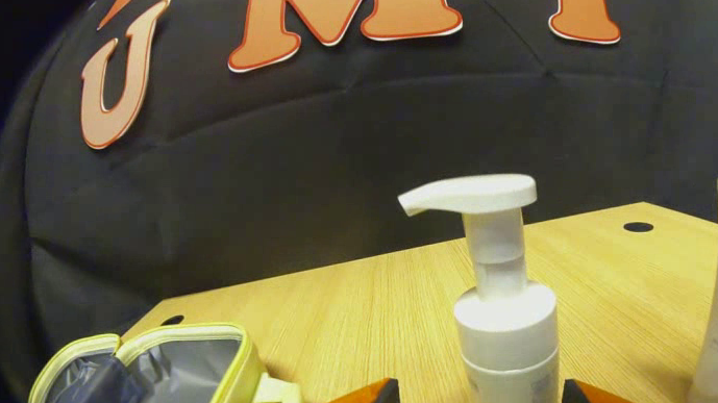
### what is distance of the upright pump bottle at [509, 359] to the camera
0.10 metres

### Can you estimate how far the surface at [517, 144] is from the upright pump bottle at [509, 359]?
0.50 metres

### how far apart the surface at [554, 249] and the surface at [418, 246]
0.25 metres

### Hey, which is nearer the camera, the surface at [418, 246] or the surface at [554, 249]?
The surface at [554, 249]

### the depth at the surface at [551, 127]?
0.51 metres

